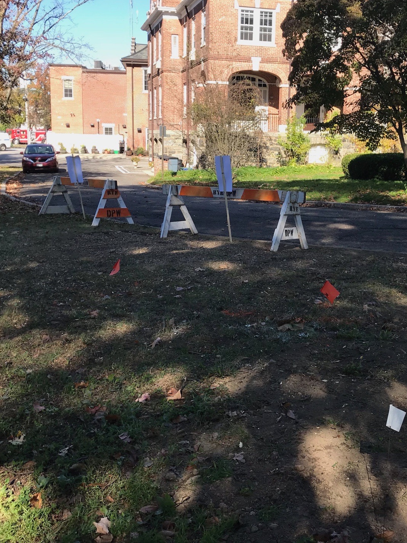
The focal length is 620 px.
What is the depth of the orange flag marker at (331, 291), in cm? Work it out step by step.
Edge pixels: (323, 285), (336, 298)
True size across the view: about 20.2 cm
Size in the image = sqrt((336 - 323)^2 + (298 - 285)^2) = 18 px
Distance from the camera = focal length * true size / size in the image = 620 * 20.2 / 18 = 695.8 cm
